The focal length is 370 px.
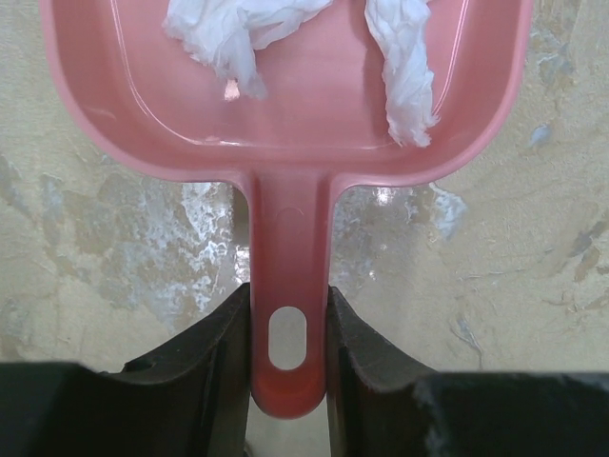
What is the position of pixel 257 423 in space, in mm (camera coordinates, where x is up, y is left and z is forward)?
(-111, 31, 214)

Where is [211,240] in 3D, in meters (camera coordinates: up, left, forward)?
(-0.004, 0.044, 0.165)

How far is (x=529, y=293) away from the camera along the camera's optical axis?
18.4 centimetres

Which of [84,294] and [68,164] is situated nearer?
[68,164]

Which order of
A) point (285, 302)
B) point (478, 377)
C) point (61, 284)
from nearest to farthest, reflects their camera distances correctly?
point (478, 377) < point (285, 302) < point (61, 284)

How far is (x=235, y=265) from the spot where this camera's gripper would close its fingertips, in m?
0.035

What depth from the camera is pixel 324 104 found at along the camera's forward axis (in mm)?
135

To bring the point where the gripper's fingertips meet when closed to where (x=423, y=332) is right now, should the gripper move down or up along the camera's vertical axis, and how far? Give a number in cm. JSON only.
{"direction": "down", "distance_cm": 2.8}

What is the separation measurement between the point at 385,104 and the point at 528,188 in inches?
3.06

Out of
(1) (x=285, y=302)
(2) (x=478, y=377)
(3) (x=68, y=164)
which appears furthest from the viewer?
(3) (x=68, y=164)

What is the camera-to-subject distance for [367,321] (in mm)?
187

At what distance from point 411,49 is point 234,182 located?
75 millimetres

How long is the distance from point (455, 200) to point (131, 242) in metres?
0.144

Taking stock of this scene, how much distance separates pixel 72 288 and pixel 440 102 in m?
0.179

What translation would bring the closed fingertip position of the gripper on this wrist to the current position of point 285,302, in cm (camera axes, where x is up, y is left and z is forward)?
(0.1, 0.0, -2.3)

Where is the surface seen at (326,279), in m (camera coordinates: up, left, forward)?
(-0.016, -0.005, 0.123)

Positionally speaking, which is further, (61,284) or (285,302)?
(61,284)

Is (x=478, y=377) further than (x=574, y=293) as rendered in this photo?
No

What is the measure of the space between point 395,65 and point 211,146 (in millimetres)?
71

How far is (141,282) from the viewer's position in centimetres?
17.2

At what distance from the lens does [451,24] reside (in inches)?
5.10

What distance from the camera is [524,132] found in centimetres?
15.0

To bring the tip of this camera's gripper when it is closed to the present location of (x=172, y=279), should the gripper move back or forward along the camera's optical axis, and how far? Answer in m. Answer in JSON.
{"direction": "forward", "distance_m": 0.024}

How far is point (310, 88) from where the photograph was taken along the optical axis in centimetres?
13.4

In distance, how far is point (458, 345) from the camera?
0.196 m

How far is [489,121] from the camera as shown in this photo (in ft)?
0.375

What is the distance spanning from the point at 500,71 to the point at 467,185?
0.053 meters
